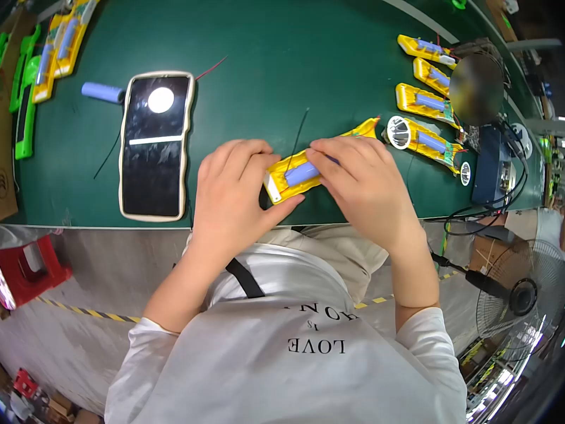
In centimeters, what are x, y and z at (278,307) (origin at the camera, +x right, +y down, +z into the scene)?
(-0.5, 12.4, 26.6)

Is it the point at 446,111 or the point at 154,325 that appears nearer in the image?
the point at 154,325

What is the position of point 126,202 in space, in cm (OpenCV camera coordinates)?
(-17.6, -1.0, 20.3)

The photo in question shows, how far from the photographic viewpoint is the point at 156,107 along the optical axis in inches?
7.35

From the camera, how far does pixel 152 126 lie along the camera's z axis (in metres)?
0.192

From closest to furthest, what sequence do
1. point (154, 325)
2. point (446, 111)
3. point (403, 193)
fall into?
1. point (403, 193)
2. point (154, 325)
3. point (446, 111)

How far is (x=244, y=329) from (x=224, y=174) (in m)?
0.165

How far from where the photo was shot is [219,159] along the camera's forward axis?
7.85 inches

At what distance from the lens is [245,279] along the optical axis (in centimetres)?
33.1

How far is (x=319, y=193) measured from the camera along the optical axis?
0.272m

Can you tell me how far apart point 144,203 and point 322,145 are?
0.200 m

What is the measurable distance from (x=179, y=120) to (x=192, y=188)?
0.256ft

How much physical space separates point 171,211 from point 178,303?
0.118 metres

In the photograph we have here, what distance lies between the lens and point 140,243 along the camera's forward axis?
881 millimetres

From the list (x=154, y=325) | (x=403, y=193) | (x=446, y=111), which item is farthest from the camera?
(x=446, y=111)

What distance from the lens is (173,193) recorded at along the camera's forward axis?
0.708ft

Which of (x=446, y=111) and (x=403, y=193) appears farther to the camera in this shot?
(x=446, y=111)

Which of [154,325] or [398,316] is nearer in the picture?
[154,325]

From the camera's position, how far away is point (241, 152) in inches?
7.79

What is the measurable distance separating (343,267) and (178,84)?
1.420 ft

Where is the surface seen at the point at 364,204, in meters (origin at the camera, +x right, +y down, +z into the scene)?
(0.072, -0.007, 0.185)

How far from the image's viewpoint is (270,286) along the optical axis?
1.095ft

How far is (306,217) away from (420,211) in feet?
0.686
